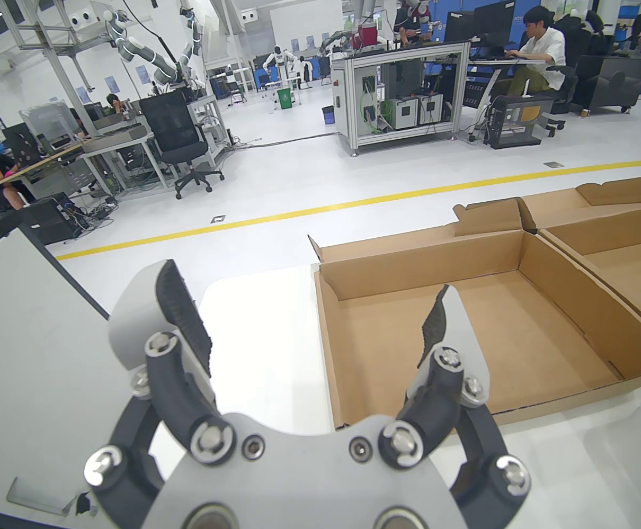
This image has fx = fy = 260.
Input: Would the wall posters at <143, 74> be farther from the viewpoint than the point at <321, 382>? Return a boolean.
Output: True
Input: In this picture, how far from the camera is the point at <498, 209>, in metres?
Output: 0.4 metres
Input: I want to know how far the point at <566, 315> is from the camera. In metres, please.
Output: 0.3 metres
Input: Is it the point at <566, 66> or the point at <136, 11> that's farther from the camera?
Output: The point at <136, 11>
Input: Estimate the true distance between the point at <136, 11> and the wall posters at <143, 74>. In metres, please.
Output: 0.7 metres
Input: Could you estimate how far the point at <153, 59> is from the camera, in metres?
Output: 2.6 metres
Input: How far is the point at <321, 382> from the point at <468, 102>, in metres?
Output: 3.6 metres
